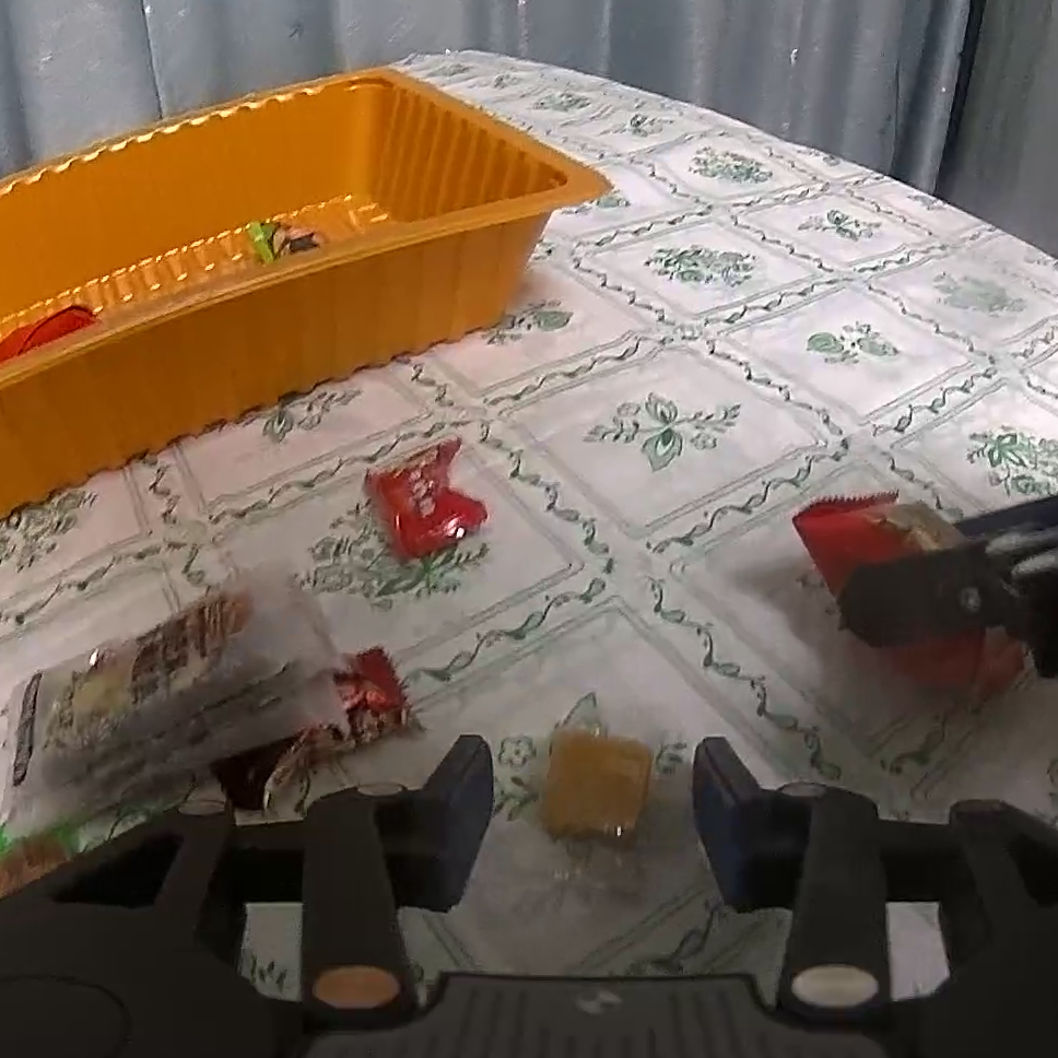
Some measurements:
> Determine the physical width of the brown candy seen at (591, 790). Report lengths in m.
0.023 metres
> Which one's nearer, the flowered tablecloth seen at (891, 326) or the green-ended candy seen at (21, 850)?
the green-ended candy
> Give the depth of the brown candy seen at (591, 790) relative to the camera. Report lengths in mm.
168 millimetres
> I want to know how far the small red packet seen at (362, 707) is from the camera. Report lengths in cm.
17.2 centimetres
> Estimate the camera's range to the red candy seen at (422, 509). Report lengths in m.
0.217 metres
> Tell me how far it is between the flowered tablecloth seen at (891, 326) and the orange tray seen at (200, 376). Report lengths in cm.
27.1 centimetres
